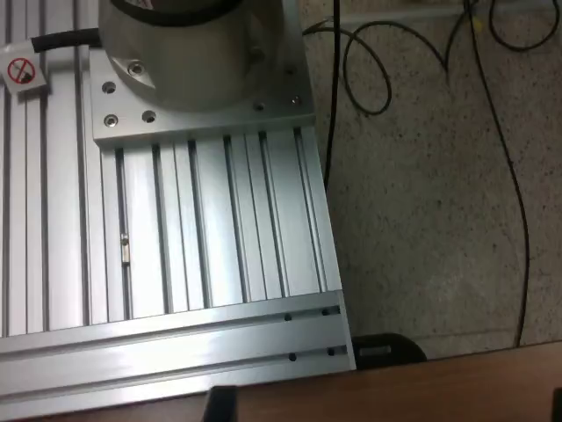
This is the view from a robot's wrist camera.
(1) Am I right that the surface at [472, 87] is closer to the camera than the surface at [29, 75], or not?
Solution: No.
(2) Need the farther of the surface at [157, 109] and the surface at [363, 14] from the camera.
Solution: The surface at [363, 14].
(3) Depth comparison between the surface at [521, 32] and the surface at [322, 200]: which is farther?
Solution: The surface at [521, 32].
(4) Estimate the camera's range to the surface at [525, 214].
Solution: ~1.25 metres.
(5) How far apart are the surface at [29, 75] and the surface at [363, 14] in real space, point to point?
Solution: ~1.12 metres.
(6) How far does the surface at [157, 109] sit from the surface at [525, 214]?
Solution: ~1.06 metres.
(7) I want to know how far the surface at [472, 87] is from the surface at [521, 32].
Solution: ~0.22 metres.
